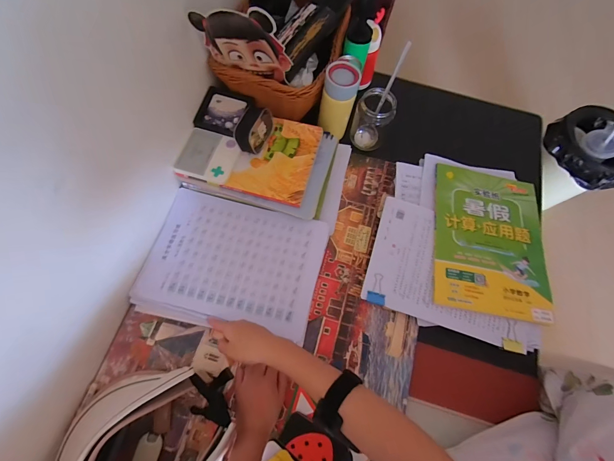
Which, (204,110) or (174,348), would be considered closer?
(174,348)

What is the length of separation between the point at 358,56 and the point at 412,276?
1.405ft

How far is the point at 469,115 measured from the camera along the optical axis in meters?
0.745

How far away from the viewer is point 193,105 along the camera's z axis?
0.544 m

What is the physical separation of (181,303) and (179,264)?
69mm

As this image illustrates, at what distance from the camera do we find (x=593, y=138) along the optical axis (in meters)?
0.793

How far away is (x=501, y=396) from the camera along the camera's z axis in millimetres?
504

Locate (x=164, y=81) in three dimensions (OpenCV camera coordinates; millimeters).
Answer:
(-230, -240, 484)

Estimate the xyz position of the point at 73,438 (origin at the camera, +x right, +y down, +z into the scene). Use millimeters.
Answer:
(-333, 297, 428)

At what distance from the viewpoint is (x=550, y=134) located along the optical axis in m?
0.827

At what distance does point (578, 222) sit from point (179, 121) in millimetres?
1140

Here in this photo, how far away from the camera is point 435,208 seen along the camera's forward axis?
586 millimetres

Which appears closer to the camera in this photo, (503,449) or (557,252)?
(503,449)

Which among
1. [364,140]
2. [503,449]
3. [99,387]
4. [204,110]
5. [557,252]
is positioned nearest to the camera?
[503,449]

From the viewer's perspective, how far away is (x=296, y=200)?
529mm

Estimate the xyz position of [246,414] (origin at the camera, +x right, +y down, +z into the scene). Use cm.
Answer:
(-9.0, 27.3, 44.6)

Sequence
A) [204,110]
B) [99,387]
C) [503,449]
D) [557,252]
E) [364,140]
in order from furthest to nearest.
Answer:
[557,252] → [364,140] → [204,110] → [99,387] → [503,449]

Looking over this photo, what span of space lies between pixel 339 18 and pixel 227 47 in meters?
0.251

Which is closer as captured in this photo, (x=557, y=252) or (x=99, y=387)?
(x=99, y=387)

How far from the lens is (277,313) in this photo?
51.2cm

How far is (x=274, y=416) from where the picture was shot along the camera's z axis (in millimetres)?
449

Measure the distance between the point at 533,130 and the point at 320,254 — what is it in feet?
1.910

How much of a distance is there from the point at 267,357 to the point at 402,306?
0.836 feet
